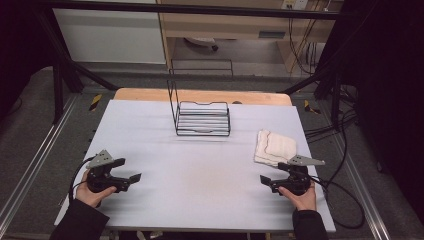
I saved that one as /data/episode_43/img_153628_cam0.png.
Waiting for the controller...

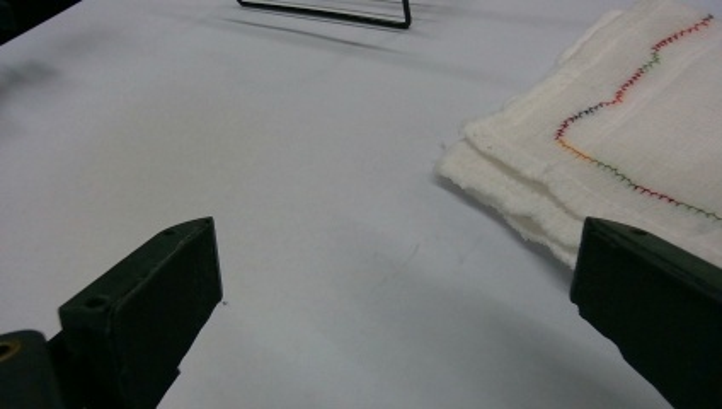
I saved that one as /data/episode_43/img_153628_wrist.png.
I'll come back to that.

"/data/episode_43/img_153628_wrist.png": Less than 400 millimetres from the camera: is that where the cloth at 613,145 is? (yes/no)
Yes
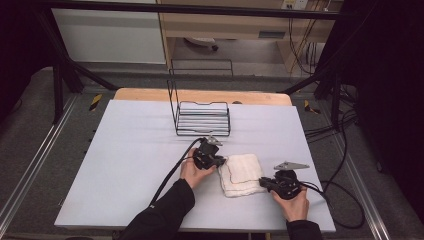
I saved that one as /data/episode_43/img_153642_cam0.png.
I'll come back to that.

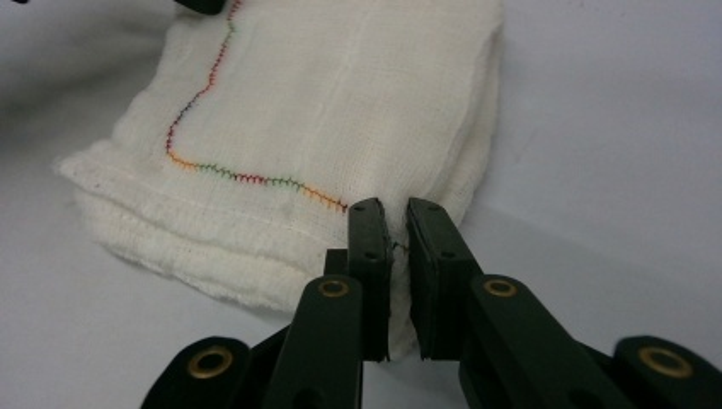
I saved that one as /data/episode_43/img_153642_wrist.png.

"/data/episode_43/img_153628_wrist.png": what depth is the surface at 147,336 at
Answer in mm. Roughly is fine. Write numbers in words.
Sixty-five millimetres
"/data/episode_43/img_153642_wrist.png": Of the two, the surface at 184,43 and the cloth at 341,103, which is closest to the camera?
The cloth at 341,103
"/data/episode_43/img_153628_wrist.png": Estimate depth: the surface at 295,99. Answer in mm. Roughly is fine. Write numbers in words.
Two hundred forty millimetres
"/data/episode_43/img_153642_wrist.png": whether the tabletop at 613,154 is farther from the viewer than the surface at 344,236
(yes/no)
Yes
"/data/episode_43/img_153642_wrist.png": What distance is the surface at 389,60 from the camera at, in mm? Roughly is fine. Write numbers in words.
One hundred fifteen millimetres
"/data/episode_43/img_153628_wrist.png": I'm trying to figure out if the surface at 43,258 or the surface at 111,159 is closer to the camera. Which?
The surface at 43,258
